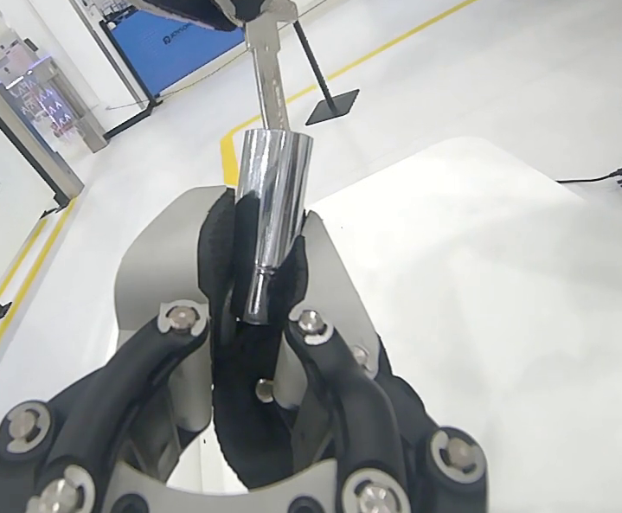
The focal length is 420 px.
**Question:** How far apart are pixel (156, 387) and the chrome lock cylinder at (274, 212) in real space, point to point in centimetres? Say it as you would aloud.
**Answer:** Five centimetres.

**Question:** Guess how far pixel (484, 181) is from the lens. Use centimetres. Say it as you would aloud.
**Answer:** Fifty-three centimetres.

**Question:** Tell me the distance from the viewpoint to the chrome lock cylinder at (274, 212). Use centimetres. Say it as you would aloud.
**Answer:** Eleven centimetres.

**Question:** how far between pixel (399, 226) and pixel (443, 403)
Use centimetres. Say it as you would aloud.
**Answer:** Twenty-three centimetres.

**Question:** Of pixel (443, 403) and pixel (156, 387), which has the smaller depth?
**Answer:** Pixel (156, 387).

